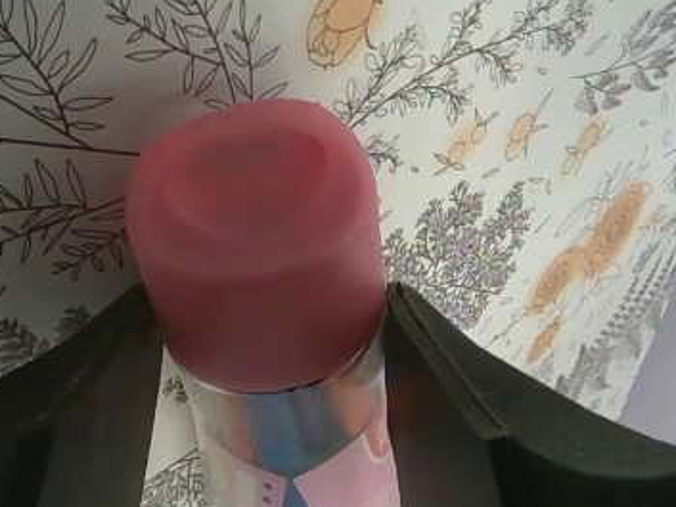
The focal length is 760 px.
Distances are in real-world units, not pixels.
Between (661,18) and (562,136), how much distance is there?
0.056m

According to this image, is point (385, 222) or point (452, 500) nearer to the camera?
point (452, 500)

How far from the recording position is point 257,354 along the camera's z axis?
118mm

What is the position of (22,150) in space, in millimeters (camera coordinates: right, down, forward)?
(-50, -16, 114)

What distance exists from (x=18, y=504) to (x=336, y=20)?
0.111m

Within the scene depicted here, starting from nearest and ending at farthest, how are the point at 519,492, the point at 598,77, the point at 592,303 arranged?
the point at 519,492 < the point at 598,77 < the point at 592,303

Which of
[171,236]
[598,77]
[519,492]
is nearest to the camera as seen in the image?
[519,492]

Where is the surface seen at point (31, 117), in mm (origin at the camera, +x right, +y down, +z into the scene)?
(-48, -21, 113)

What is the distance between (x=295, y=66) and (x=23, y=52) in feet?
0.184

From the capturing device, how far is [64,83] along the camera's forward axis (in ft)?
0.373

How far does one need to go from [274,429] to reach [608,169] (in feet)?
0.647

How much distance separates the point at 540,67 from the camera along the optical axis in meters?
0.214

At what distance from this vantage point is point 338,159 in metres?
0.114

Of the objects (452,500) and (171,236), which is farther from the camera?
(171,236)

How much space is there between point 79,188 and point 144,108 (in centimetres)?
1.8

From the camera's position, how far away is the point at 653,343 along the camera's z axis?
52.4 centimetres

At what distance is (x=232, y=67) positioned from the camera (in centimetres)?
13.6

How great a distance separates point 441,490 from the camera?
0.095 metres

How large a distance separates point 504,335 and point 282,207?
204 millimetres

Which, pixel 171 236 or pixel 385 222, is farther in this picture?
pixel 385 222

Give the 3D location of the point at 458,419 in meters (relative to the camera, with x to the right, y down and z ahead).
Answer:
(0.013, 0.018, 0.085)

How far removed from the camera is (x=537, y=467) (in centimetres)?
6.4

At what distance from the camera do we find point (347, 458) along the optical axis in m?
0.151
